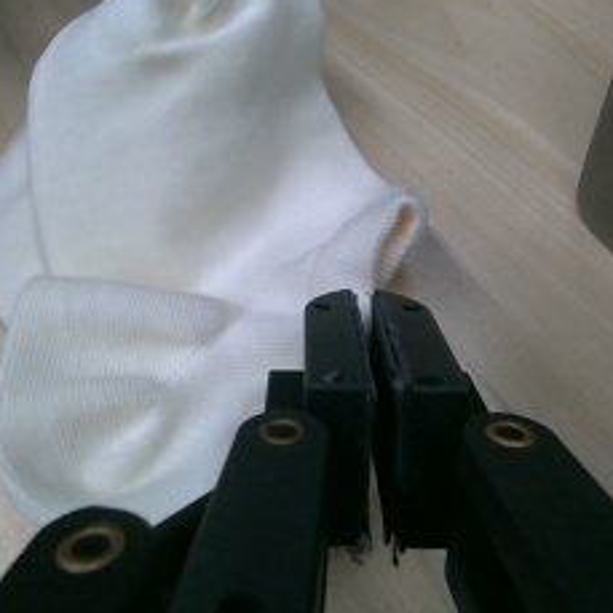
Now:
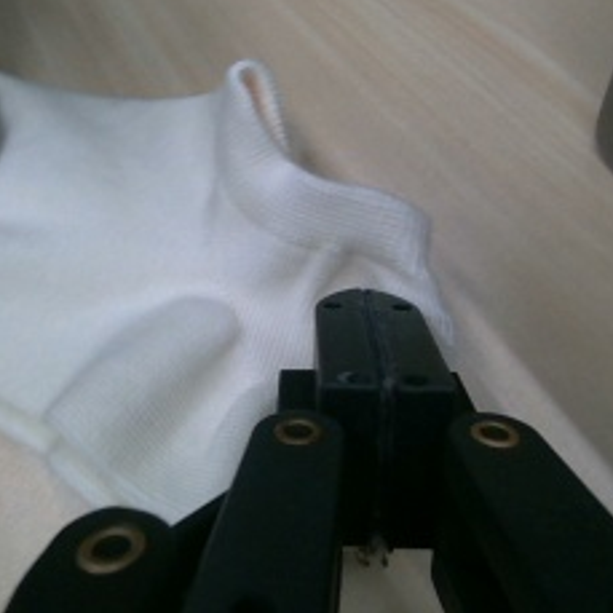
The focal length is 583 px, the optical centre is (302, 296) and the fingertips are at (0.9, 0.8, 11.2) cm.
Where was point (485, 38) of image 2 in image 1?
[471, 109]
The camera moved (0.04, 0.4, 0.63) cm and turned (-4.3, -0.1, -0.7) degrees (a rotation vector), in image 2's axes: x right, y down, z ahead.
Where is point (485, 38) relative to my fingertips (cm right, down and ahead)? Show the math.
Same point in image 1: (471, 109)
Lens distortion: small
With the camera's turn undone = (471, 109) rotated by (4.3, 0.1, 0.7) degrees = (479, 62)
Disparity in y = 62 - 38 = 24 px
Pixels from centre = 62 - 296 = -234 px
Depth = (focal length × move down - pixels from centre × move ahead) / disparity = (583 × 0.4 - (-234) × 0.63) / 24 = (233.2 - (-147.42)) / 24 = 380.62 / 24 = 15.9 cm
Right of the camera = (x - centre x) × depth / focal length = (485 - 302) × 15.9 / 583 = 5.0 cm
Down from the camera = (y - centre y) × depth / focal length = (38 - 296) × 15.9 / 583 = -7.0 cm
Offset = (right, down, depth) - fingertips = (5.0, -7.0, 15.9) - (0.9, 0.8, 11.2) = (4.1, -7.8, 4.7) cm
If I closed now, would that point be between the fingertips? no
